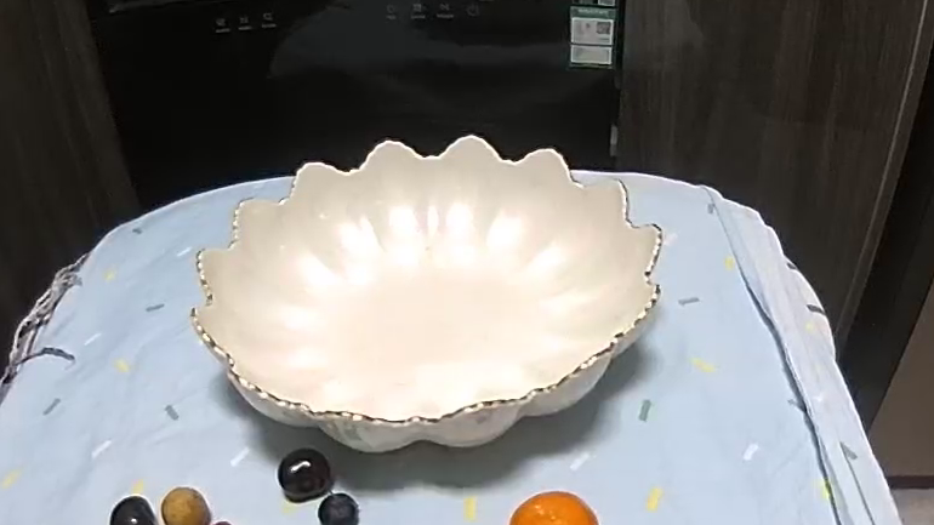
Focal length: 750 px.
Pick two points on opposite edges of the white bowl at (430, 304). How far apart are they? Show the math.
Actual size ~ 26.9 cm
Edges: (195, 309), (655, 280)
Size in the image = sqrt((655 - 195)**2 + (309 - 280)**2) = 461 px
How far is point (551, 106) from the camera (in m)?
0.74
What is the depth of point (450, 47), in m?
0.70
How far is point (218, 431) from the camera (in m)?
0.42
